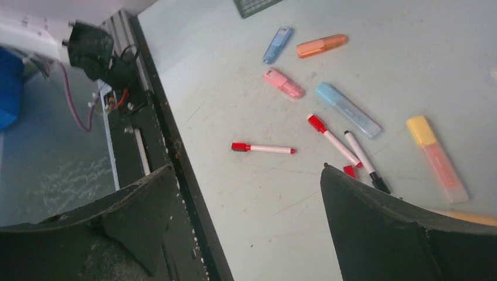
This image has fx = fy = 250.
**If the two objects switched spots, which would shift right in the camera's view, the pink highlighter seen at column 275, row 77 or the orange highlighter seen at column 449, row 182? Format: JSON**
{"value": "the pink highlighter"}

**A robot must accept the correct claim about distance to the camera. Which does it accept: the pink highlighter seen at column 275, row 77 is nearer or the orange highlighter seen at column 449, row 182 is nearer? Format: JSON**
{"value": "the orange highlighter is nearer"}

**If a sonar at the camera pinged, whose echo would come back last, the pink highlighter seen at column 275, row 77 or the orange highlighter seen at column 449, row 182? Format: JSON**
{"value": "the pink highlighter"}

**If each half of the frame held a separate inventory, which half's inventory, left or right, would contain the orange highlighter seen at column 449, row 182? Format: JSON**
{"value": "right"}

